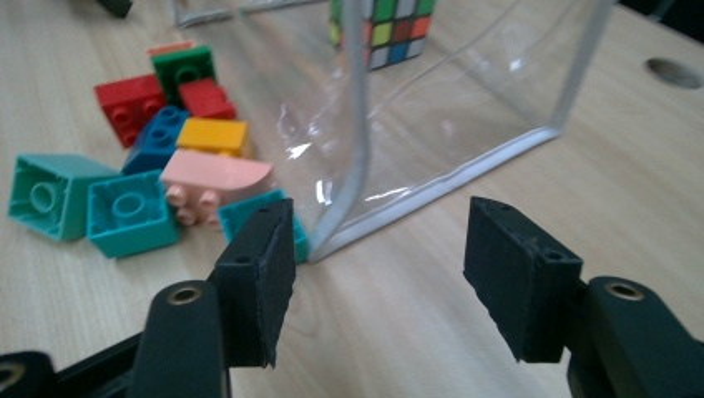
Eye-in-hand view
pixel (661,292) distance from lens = 19 centimetres
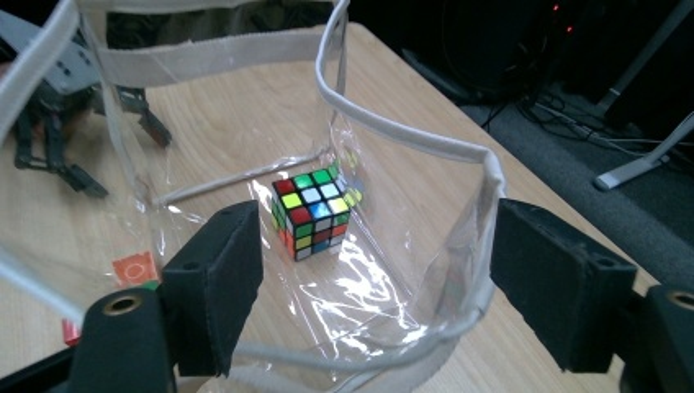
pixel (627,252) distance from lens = 130 centimetres
